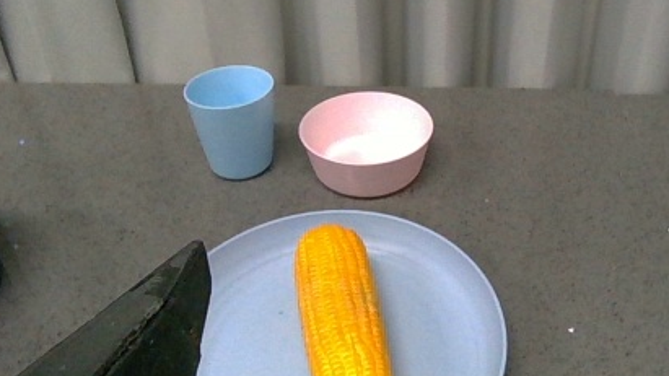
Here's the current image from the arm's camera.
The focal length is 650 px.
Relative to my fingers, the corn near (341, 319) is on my left.
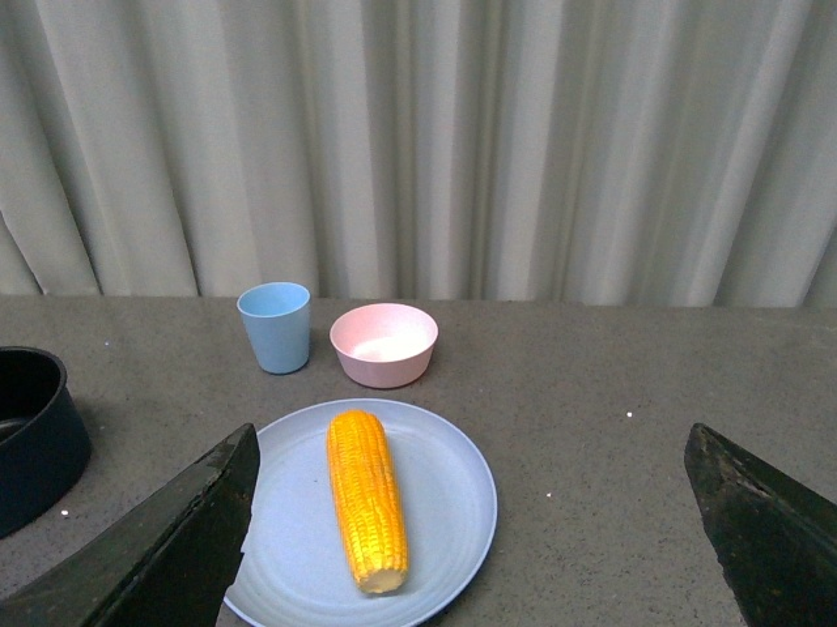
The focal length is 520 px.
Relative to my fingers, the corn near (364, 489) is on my left.
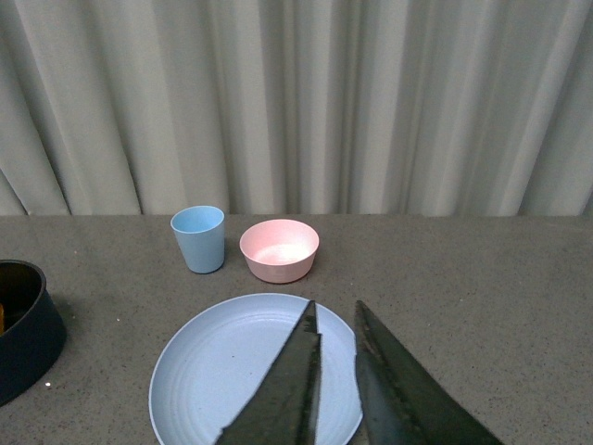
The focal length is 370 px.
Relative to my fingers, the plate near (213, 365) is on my left.
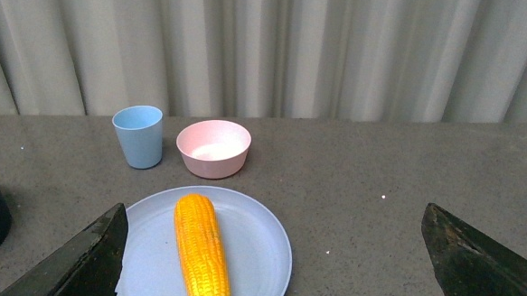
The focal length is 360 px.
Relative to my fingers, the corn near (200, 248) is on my left.
